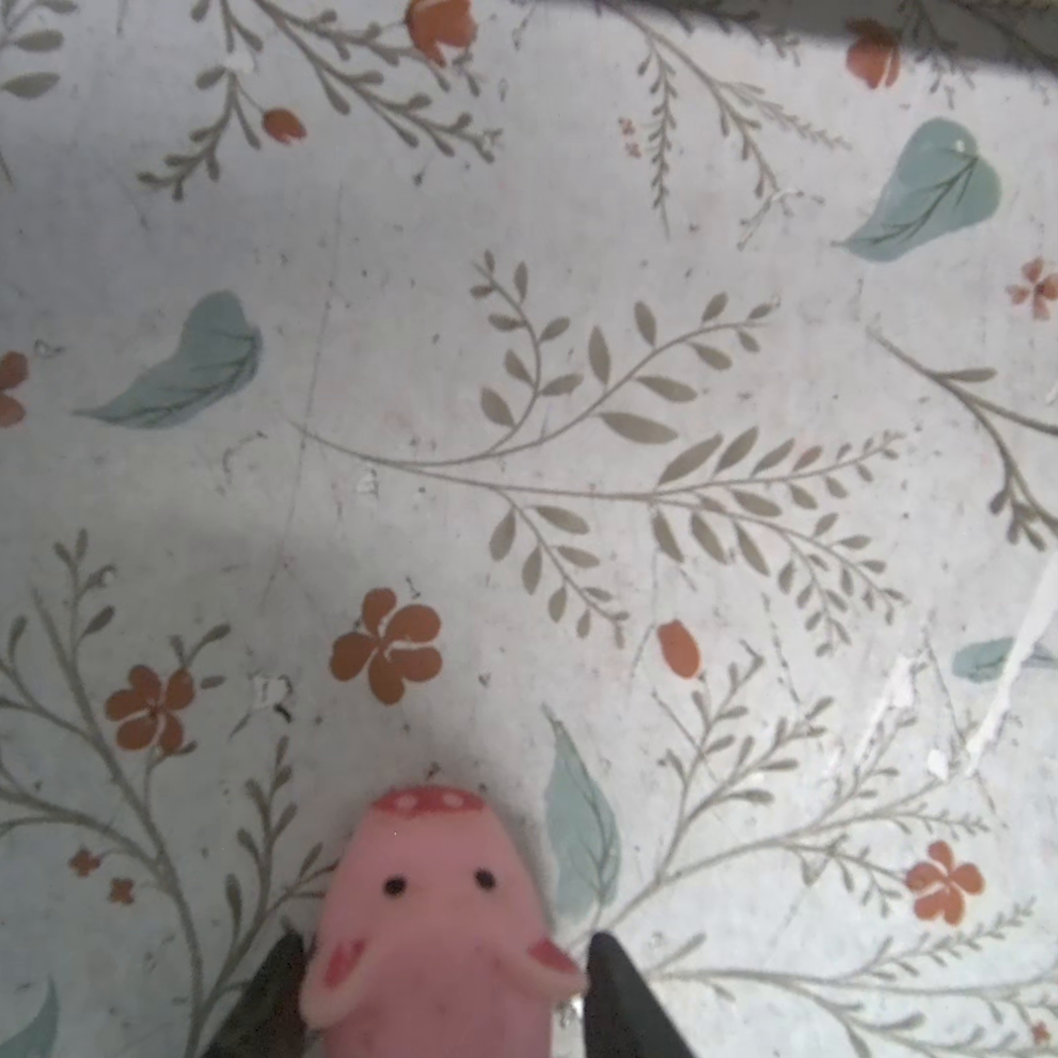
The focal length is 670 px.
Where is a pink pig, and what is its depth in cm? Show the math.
Position in the image: (438, 975)
Opposite edges: (311, 961), (552, 1023)
Size in pixels = √((552 - 311)² + (1023 - 961)²) = 249 px
True size ≈ 3.1 cm
Depth = focal length · true size / size in pixels = 670 · 3.1 / 249 = 8.3 cm
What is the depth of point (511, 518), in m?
0.107
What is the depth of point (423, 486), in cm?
10.5
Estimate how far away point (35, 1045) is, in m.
0.096
